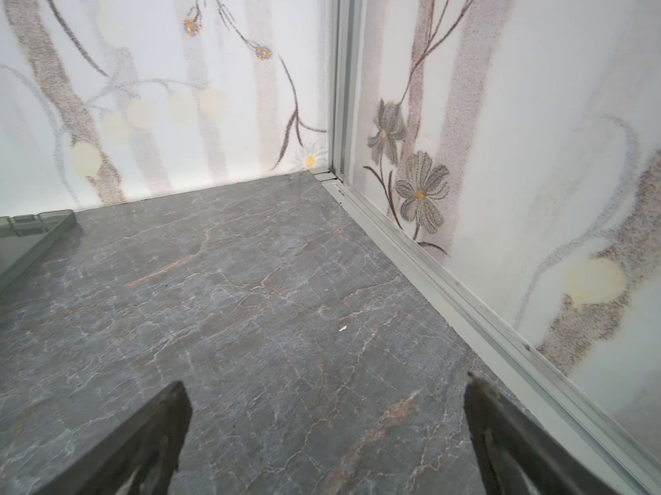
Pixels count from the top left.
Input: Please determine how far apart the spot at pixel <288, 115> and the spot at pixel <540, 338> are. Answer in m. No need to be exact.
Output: ~0.46 metres
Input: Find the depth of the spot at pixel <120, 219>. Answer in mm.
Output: ~366 millimetres
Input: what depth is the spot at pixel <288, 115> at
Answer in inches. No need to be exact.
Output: ~19 inches
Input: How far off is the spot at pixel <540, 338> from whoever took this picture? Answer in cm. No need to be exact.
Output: ~29 centimetres
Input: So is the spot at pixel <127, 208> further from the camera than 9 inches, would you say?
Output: yes
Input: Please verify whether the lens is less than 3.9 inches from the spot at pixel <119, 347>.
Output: no
